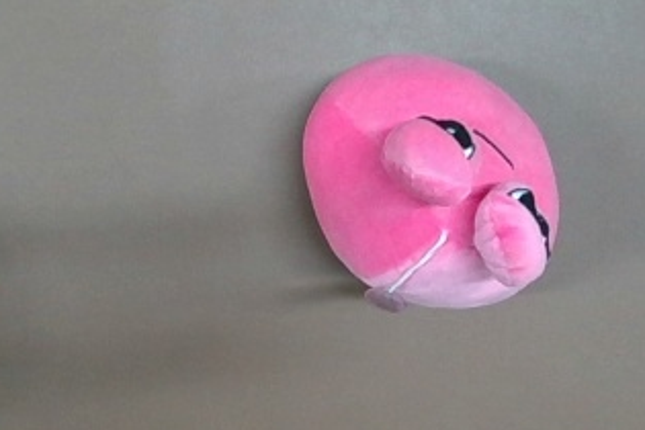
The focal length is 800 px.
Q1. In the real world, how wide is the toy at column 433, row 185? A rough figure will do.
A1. 6 in

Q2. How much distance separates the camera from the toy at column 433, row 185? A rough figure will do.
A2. 16 in

